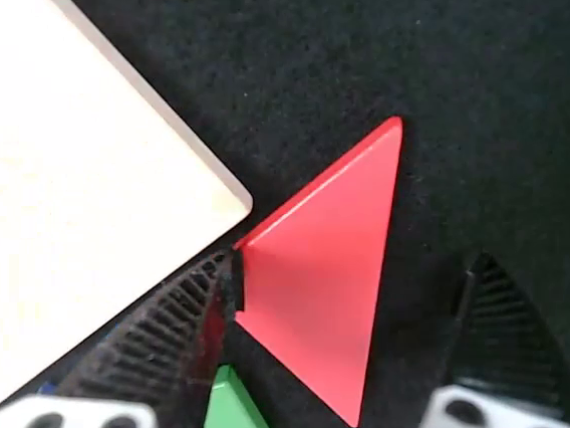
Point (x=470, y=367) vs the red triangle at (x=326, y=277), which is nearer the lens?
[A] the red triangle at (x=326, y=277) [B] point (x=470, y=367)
B
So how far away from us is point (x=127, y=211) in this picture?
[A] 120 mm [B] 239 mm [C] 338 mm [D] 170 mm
A
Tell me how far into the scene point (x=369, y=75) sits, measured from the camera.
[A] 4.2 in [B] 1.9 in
A
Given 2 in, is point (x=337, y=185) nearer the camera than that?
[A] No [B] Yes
A
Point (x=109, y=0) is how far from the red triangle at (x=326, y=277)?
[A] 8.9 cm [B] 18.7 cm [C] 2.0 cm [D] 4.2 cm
A
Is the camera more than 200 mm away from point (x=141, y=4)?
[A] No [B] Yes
A
